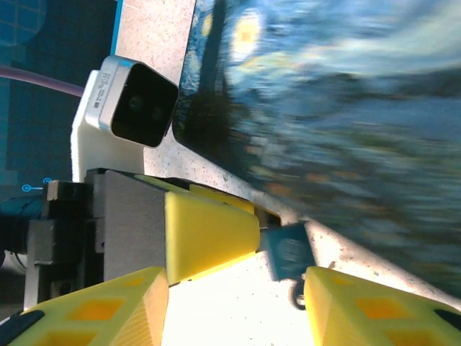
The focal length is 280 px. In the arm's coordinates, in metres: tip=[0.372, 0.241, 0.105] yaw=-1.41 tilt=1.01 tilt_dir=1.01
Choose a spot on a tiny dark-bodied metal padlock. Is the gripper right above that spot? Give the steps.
Tiny dark-bodied metal padlock: pixel (288, 251)
Where the gripper would land: (370, 253)
Error right in the picture ≈ -0.022 m
Error up in the picture ≈ 0.004 m
Picture right, in the arm's axes = (cos(yaw), sin(yaw)) = (cos(-1.41), sin(-1.41)) = (0.160, -0.987)
Picture up, in the arm's axes = (-sin(yaw), cos(yaw)) = (0.987, 0.160)
Move = error right · picture right + error up · picture up = -0.022 · (0.160, -0.987) + 0.004 · (0.987, 0.160) = (0.000, 0.022) m
Target = tip + move = (0.372, 0.241) + (0.000, 0.022) = (0.372, 0.263) m
Length of the move = √(0.000² + 0.022²) = 0.022 m
Lined up (within 0.02 m)? 0.022 ≥ 0.02, so no
